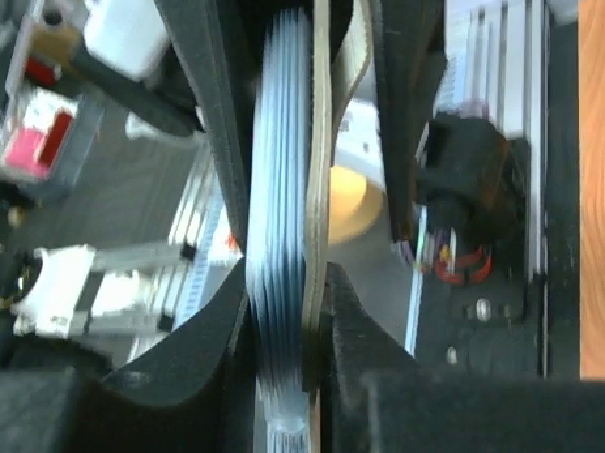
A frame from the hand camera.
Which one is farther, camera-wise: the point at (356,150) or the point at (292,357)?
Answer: The point at (356,150)
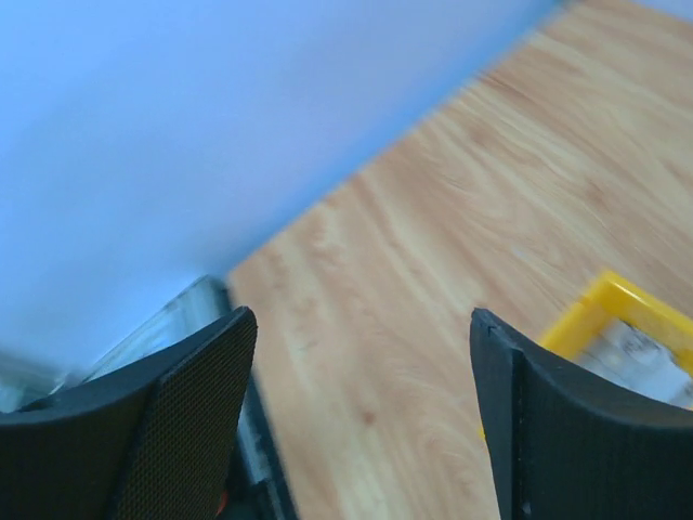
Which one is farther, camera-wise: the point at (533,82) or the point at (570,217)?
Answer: The point at (533,82)
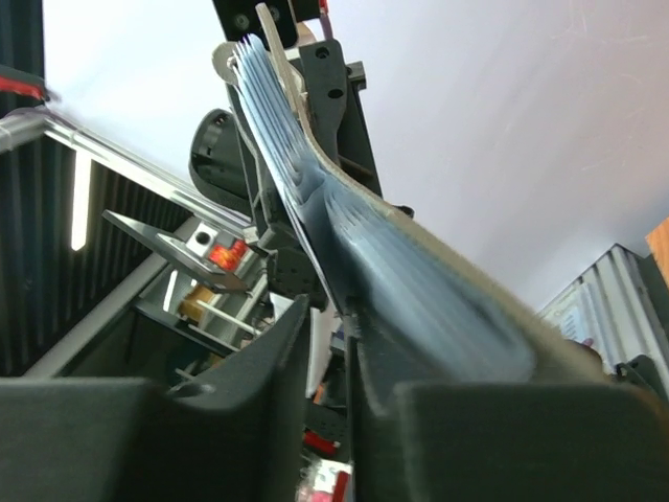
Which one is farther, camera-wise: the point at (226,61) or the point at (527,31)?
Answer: The point at (527,31)
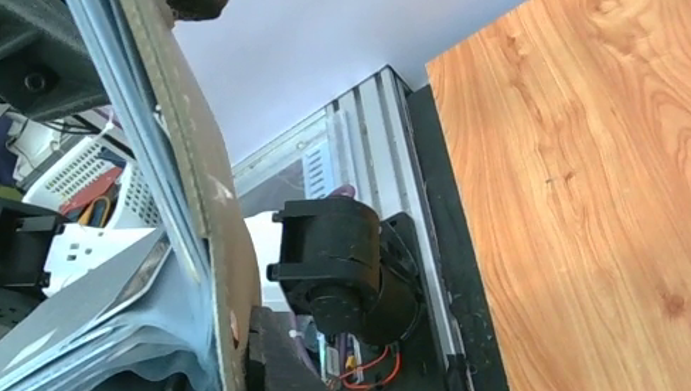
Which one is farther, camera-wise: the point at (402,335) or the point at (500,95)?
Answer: The point at (500,95)
